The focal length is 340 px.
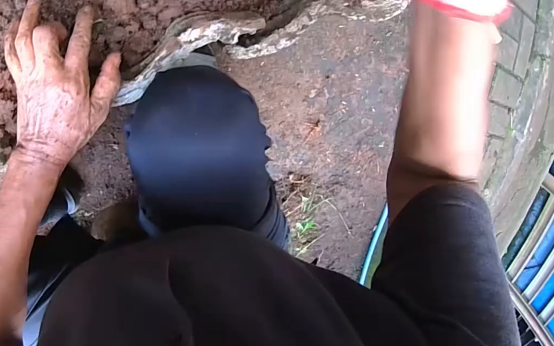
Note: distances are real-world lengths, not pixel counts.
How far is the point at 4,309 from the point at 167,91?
0.784ft

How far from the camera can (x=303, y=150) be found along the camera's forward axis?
0.821 meters

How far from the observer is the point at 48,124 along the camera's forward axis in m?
0.240

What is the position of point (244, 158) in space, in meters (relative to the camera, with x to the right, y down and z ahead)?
(-0.025, -0.011, 0.261)

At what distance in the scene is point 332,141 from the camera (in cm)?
84.6

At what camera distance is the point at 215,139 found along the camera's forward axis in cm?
23.1

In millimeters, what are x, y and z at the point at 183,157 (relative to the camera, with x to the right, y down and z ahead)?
(-65, -11, 225)

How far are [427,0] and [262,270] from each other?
0.188 m

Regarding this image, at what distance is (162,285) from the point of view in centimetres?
19.0

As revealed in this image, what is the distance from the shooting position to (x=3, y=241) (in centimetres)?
21.2

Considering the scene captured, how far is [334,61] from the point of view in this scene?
73.1 cm

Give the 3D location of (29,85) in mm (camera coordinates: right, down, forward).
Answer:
(-205, -82, 222)

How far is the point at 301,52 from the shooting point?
688 mm

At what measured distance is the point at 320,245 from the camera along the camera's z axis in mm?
1010
